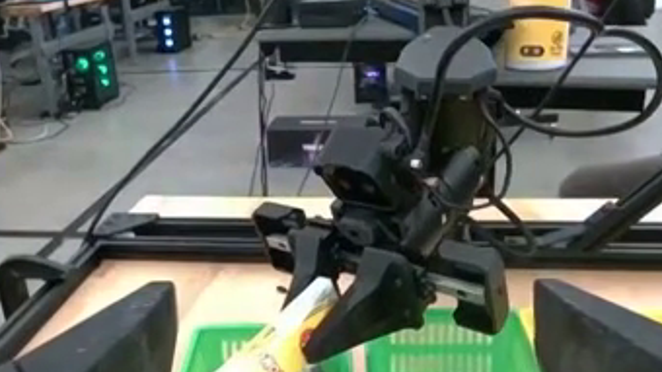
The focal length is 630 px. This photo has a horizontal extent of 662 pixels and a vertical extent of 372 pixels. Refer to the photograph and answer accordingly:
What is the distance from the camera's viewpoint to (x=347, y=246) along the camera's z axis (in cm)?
41.5

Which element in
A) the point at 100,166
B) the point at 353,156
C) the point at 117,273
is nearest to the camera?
the point at 353,156

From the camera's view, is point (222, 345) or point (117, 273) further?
point (117, 273)

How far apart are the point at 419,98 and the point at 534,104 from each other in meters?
0.789

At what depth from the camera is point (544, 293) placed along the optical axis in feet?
0.342

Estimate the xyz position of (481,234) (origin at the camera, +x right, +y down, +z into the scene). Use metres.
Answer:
(0.156, 0.051, 0.667)

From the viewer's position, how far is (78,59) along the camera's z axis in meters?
4.353

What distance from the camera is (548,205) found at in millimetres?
760

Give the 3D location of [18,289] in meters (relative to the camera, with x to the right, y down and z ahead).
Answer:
(-0.320, 0.106, 0.623)

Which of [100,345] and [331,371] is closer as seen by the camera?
[100,345]

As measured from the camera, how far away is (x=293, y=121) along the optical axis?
325.0 centimetres

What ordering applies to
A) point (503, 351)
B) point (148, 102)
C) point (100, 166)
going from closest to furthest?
point (503, 351)
point (100, 166)
point (148, 102)

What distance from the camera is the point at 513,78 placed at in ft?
3.671

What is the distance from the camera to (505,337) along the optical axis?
469 millimetres

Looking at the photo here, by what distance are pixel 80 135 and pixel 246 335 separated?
3893mm

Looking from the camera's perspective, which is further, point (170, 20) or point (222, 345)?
point (170, 20)

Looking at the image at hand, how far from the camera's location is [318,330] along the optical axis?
0.364 m

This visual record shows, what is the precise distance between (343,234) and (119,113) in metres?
4.312

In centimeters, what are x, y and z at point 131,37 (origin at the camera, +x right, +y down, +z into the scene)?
(-158.5, -117.2, 491.3)

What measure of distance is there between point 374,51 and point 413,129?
86.1 centimetres

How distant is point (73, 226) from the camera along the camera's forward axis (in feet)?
8.927

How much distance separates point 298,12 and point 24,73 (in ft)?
13.221

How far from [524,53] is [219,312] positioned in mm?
812
